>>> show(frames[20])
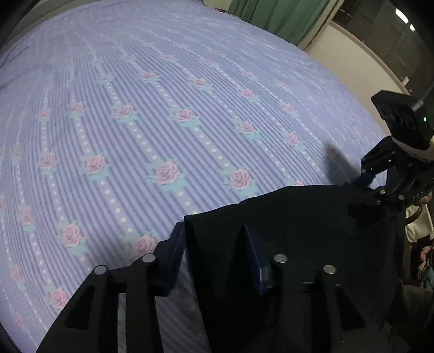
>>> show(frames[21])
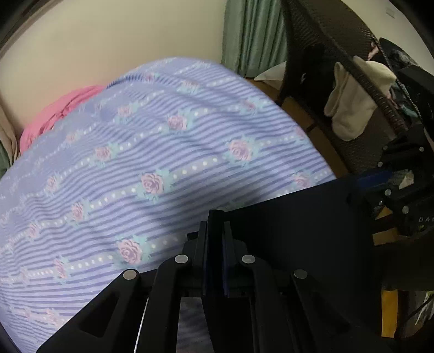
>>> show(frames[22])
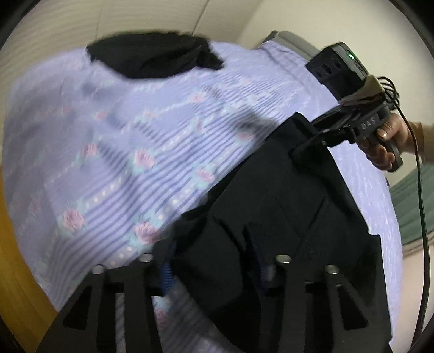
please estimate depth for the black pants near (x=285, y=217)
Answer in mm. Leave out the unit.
163
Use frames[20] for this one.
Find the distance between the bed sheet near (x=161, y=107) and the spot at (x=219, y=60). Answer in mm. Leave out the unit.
163
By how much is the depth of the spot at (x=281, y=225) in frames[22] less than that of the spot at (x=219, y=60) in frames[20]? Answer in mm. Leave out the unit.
83
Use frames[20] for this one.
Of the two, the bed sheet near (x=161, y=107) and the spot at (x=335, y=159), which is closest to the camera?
bed sheet near (x=161, y=107)
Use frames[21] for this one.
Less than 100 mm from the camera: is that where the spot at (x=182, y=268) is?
yes
